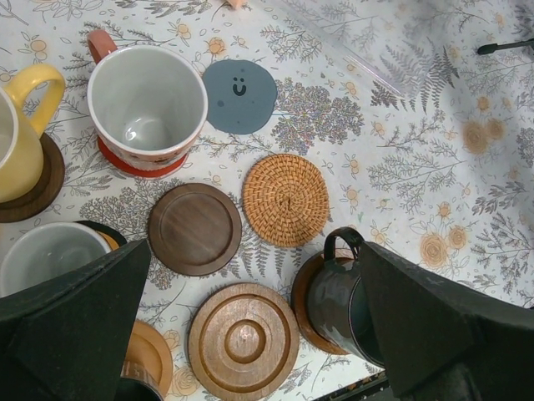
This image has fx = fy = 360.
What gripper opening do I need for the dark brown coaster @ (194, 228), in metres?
0.090 metres
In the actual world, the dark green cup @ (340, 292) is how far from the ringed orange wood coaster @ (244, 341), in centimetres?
11.0 centimetres
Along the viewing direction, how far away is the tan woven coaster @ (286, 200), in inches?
14.9 inches
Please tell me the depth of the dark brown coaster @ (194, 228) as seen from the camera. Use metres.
0.346 metres
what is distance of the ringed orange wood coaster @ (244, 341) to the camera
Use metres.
0.346 metres
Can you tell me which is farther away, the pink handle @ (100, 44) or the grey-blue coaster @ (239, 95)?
The grey-blue coaster
